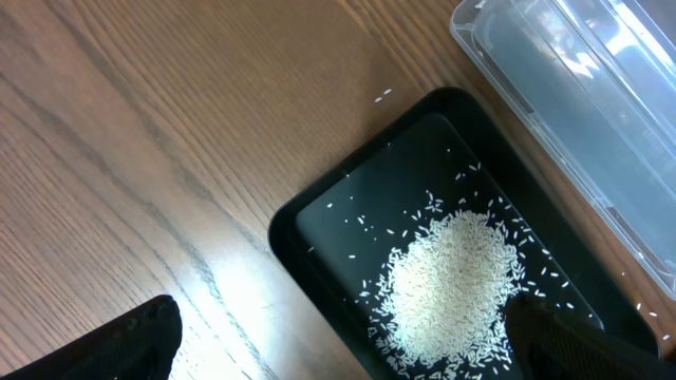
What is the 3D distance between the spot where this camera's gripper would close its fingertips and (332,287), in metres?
0.19

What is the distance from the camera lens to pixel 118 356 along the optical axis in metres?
0.07

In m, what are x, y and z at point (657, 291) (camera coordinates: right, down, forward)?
(0.276, 0.088, 0.296)

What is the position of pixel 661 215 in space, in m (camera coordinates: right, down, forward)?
(0.277, 0.022, 0.293)

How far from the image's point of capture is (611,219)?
29.4 cm

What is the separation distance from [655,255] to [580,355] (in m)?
0.32

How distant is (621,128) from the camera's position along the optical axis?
0.29 m

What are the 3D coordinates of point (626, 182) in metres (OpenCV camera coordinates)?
(0.247, -0.007, 0.293)

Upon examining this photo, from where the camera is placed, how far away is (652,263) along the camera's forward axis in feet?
0.97

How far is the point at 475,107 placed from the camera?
278mm

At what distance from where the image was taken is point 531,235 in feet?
0.95

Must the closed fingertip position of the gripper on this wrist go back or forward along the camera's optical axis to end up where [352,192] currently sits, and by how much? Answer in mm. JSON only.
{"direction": "forward", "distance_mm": 189}

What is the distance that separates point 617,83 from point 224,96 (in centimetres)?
33.5

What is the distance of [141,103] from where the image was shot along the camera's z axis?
0.928ft

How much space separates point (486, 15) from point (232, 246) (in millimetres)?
287

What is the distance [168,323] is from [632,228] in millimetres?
360

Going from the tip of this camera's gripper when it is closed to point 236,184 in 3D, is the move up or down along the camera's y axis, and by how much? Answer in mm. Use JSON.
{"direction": "up", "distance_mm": 39}

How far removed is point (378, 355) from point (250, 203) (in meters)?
0.16

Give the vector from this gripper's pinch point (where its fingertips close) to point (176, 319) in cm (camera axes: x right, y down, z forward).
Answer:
(-4.6, 0.3, 0.2)

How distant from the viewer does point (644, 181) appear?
0.961 feet

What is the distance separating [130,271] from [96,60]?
0.18 m

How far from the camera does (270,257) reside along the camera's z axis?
284mm
